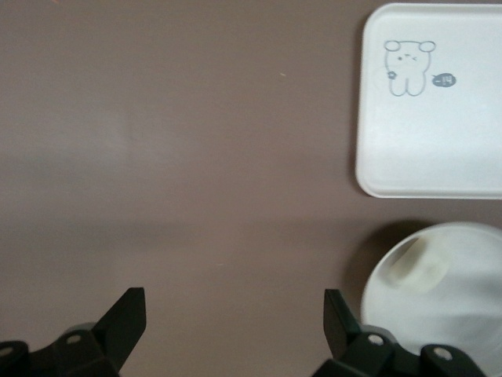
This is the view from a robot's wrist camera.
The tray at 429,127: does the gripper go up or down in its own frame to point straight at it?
It's up in the gripper's frame.
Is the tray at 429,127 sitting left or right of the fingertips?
The answer is right.
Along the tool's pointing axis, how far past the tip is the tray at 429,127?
20.1 cm in the pointing direction.
